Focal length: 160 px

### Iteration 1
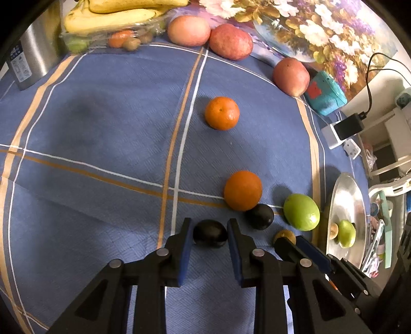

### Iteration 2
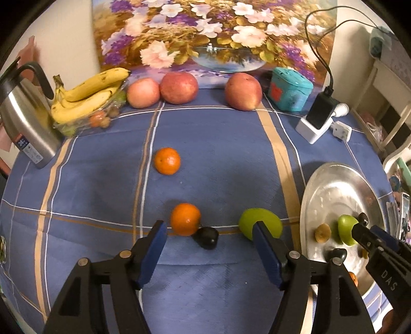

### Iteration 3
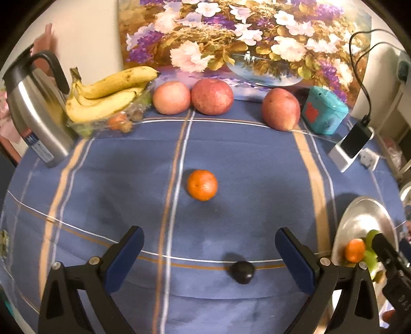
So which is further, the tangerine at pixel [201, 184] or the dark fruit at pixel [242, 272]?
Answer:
In terms of distance to the camera, between the tangerine at pixel [201, 184] and the dark fruit at pixel [242, 272] the larger belongs to the tangerine.
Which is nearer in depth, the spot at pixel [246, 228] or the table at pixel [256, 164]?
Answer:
The nearer to the camera, of the spot at pixel [246, 228] and the table at pixel [256, 164], is the spot at pixel [246, 228].
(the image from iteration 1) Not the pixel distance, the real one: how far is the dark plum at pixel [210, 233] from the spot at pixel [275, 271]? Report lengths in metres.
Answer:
Taking depth into account, the dark plum at pixel [210, 233] and the spot at pixel [275, 271] are 0.063 m apart.
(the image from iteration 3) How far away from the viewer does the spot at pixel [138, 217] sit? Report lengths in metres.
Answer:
The scene depth at the spot at pixel [138, 217] is 0.181 m.
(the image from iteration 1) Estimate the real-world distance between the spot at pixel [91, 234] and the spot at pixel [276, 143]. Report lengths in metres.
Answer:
The direct distance between the spot at pixel [91, 234] and the spot at pixel [276, 143] works out to 0.229 m.
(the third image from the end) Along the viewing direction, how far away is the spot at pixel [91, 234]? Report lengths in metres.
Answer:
The scene depth at the spot at pixel [91, 234] is 0.102 m.
